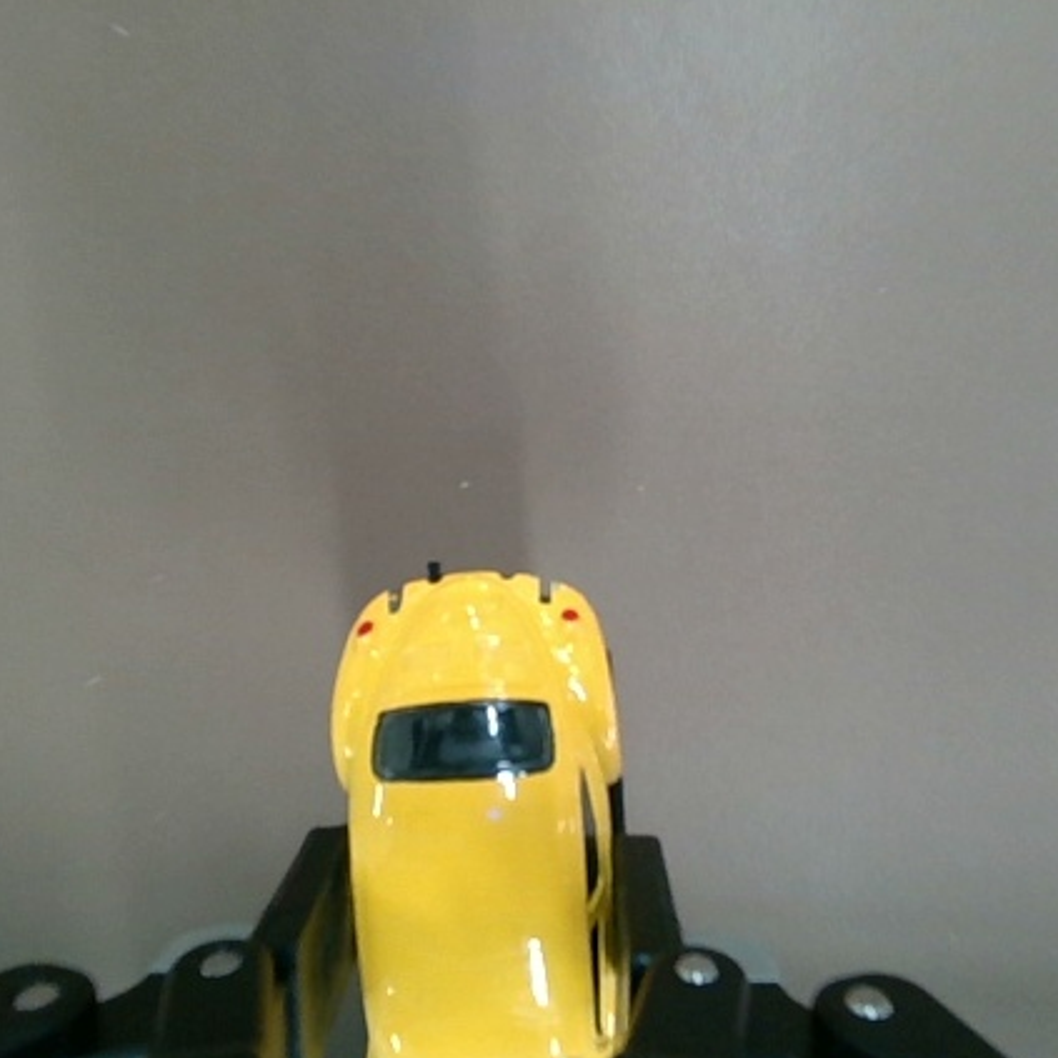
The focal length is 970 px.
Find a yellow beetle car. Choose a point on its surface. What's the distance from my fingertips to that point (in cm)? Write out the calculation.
Where the fingertips would meet: at (490, 889), depth ~ 16.4 cm
Yellow beetle car: at (476, 846), depth ~ 14.2 cm
Forward = object depth - fingertip depth = 14.2 - 16.4 = -2.2 cm
Right of the fingertips ~ -0.1 cm
Down from the fingertips ~ -1.4 cm
Total distance = sqrt(forward**2 + right**2 + down**2) = sqrt((-2.2)**2 + (-0.1)**2 + (-1.4)**2) = 2.6 cm
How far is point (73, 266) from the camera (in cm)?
24.7
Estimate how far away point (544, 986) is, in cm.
14.3
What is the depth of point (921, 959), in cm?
25.7
